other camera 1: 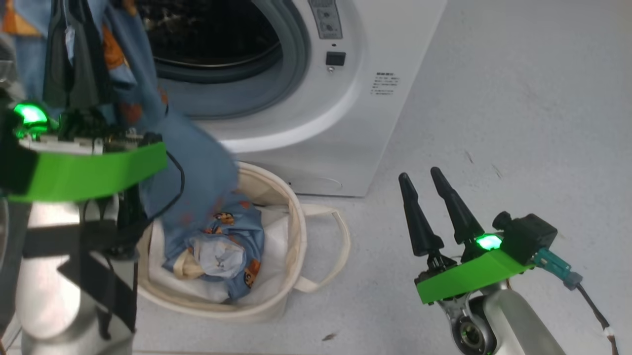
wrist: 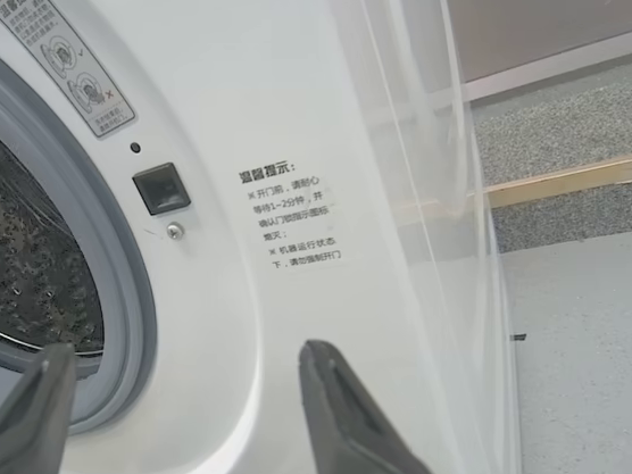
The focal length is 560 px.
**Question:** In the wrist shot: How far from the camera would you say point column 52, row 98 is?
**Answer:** 24.0 cm

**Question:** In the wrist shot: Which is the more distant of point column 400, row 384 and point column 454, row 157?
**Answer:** point column 454, row 157

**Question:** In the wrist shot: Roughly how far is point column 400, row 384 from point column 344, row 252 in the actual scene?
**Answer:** 7.6 cm

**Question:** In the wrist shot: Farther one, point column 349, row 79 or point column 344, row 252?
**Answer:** point column 344, row 252

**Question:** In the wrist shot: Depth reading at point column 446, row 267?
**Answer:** 31.5 cm

